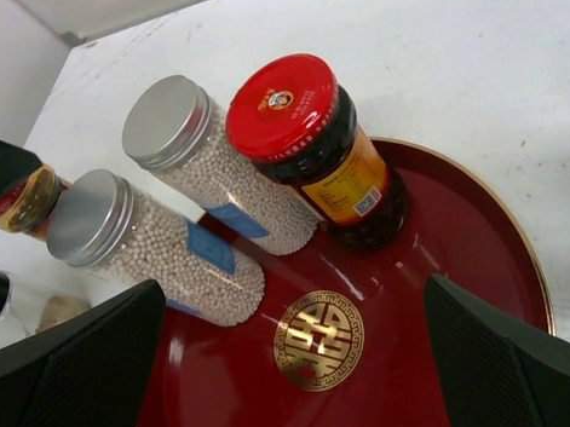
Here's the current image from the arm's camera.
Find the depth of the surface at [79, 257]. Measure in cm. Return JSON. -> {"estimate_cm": 26.4}
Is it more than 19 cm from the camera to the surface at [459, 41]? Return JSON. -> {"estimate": true}
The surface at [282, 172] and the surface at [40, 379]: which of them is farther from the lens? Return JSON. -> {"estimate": "surface at [282, 172]"}
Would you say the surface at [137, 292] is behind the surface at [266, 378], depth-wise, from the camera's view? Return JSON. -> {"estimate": false}
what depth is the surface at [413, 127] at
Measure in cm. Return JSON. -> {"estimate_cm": 37.1}
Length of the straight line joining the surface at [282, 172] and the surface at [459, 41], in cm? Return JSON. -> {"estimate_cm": 22.7}
